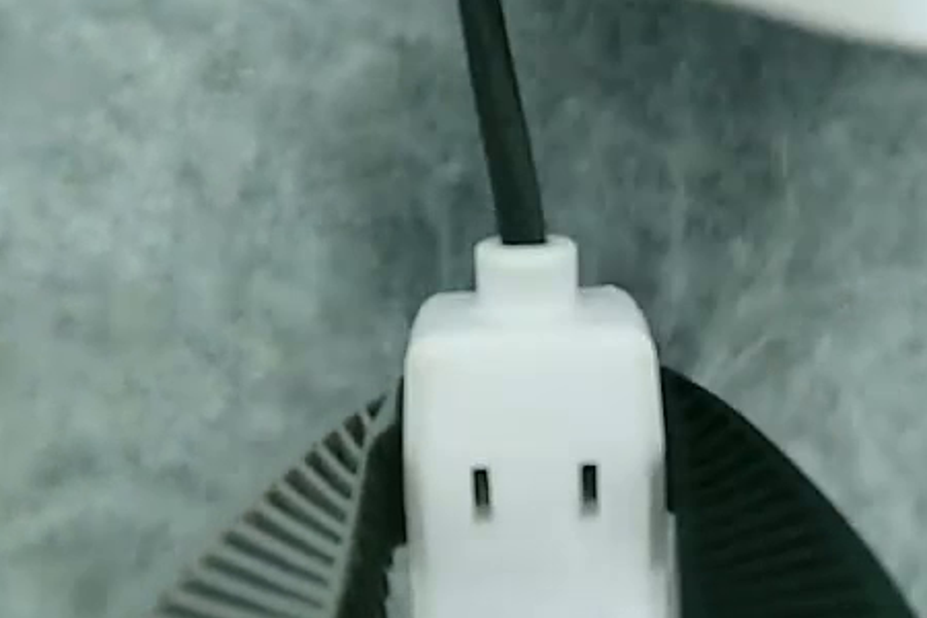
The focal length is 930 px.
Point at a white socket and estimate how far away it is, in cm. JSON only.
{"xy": [536, 542], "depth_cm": 10.2}
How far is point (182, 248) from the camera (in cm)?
12.1
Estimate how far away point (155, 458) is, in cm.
12.8
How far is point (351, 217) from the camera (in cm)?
12.3
